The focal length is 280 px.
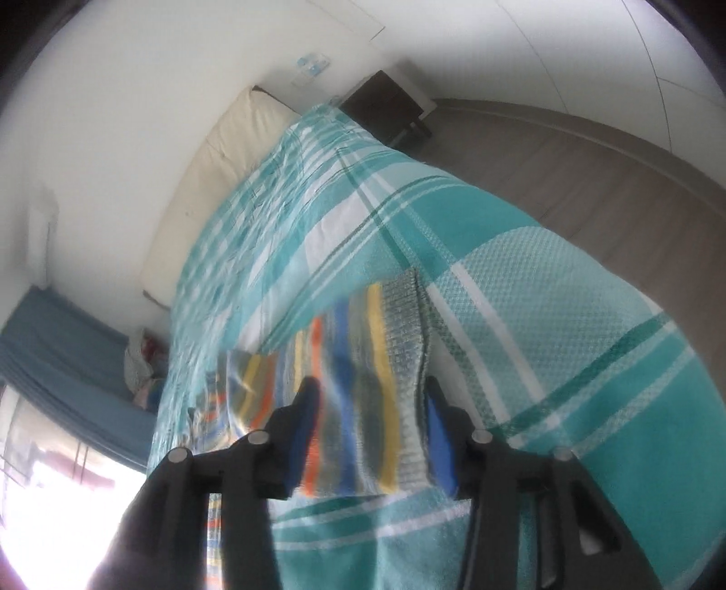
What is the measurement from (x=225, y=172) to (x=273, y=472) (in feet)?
5.31

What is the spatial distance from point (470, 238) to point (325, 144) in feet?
2.28

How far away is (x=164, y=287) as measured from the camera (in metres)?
1.60

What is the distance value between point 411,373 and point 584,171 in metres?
0.86

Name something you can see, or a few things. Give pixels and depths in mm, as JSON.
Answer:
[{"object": "dark nightstand", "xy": [386, 108], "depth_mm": 1093}]

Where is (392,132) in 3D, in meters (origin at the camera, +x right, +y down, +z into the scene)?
(0.133, -0.910, 1.194)

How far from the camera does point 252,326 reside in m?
0.34

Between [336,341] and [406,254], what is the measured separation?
0.07 meters

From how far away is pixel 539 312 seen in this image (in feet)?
0.32

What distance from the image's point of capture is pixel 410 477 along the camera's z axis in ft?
0.33

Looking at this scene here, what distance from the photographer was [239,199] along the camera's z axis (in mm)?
1213

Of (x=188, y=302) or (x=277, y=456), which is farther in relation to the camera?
(x=188, y=302)

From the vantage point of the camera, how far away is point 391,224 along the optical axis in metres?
0.18

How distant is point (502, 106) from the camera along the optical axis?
0.83m

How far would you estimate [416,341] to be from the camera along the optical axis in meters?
0.12

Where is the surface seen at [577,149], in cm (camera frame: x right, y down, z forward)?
(66.4, -51.4, 57.5)

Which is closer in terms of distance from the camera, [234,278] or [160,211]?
[234,278]

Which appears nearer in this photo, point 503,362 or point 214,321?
point 503,362
